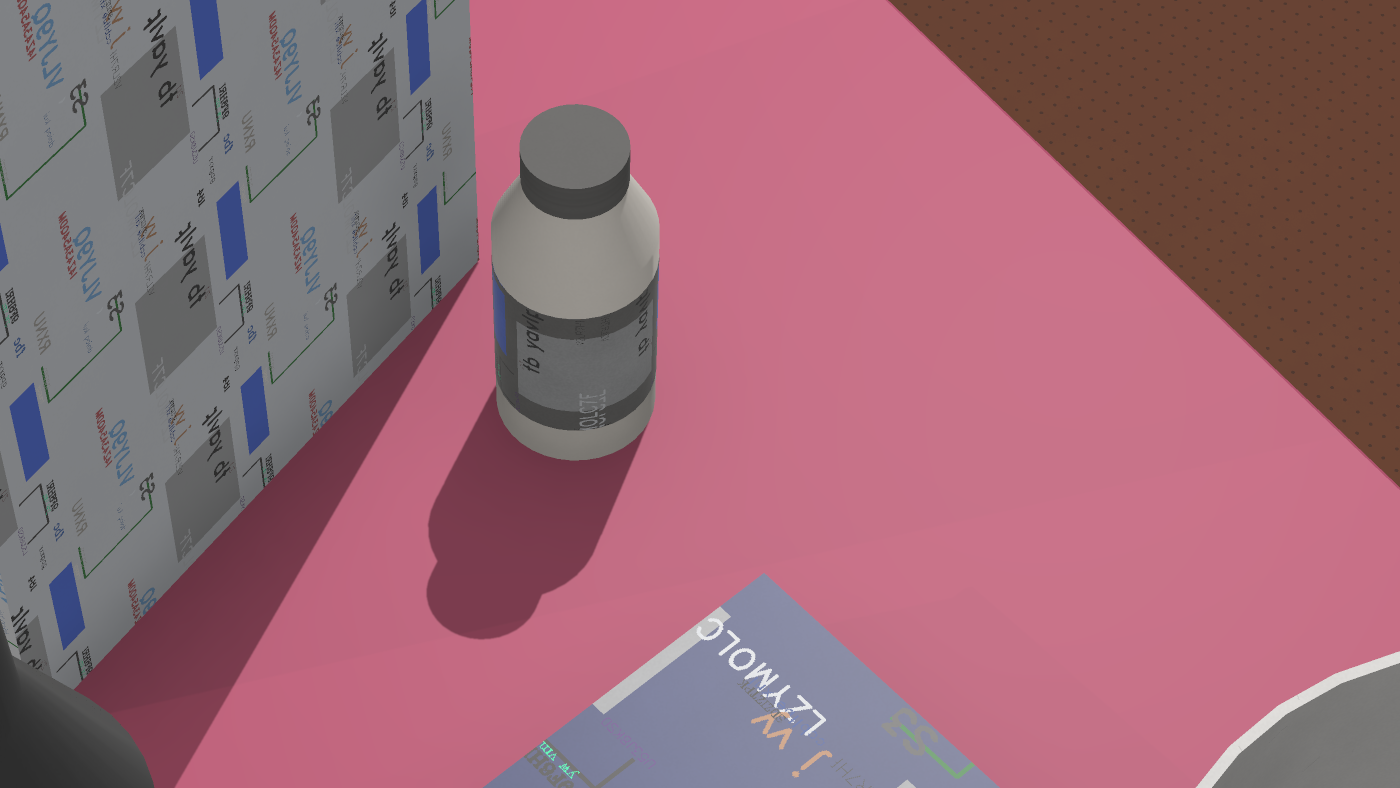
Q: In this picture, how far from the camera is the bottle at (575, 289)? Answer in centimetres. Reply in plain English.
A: As far as I can tell, the bottle at (575, 289) is 97 cm from the camera.
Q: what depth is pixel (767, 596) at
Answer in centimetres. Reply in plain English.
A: The range from the camera to pixel (767, 596) is 98 cm.
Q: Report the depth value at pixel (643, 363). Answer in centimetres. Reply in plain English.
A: The distance between the lens and pixel (643, 363) is 102 cm.
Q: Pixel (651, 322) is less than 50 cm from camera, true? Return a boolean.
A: False
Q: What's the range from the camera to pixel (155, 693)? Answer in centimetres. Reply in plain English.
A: The distance between the lens and pixel (155, 693) is 99 cm.
